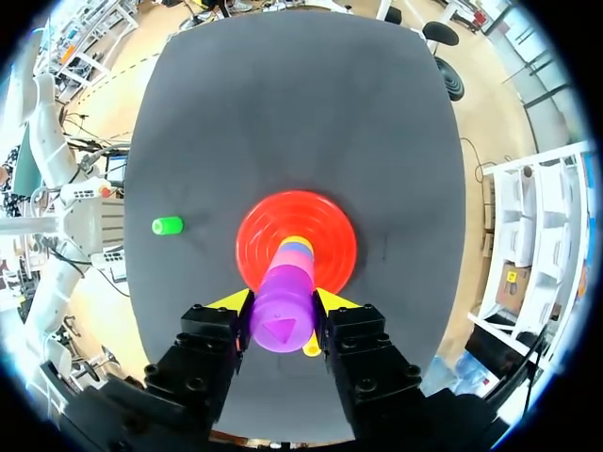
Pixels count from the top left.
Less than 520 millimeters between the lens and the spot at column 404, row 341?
yep
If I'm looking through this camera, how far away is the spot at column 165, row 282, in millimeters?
That's 304 millimeters.
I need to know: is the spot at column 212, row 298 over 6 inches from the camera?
yep
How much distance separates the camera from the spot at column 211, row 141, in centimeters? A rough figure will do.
29 centimeters.
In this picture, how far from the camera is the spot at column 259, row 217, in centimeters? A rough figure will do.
The spot at column 259, row 217 sits about 27 centimeters away.
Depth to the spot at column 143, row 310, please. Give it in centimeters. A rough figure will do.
Depth: 31 centimeters.
